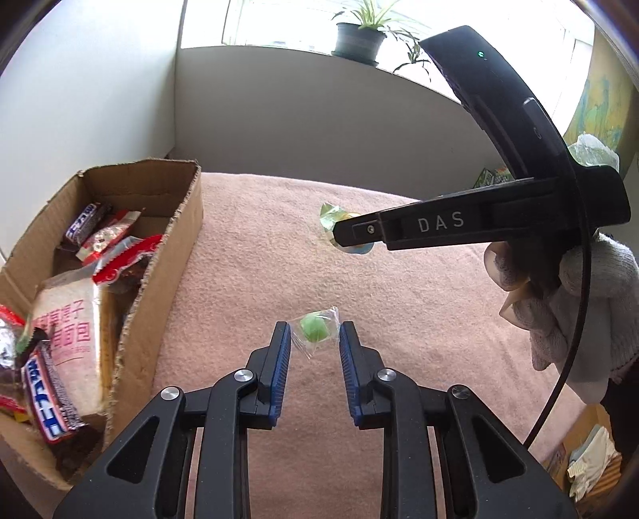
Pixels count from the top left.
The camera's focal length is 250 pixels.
Horizontally in the photo, is the path from the box at (165, 188) to the green candy at (314, 327) to the right or to the left? right
Which way must the red-edged packet at (118, 226) move to be centred horizontally in the photo, right or left? right
vertically in the picture, does the red-edged packet at (118, 226) go down or up to reach the green candy at (314, 327)? down
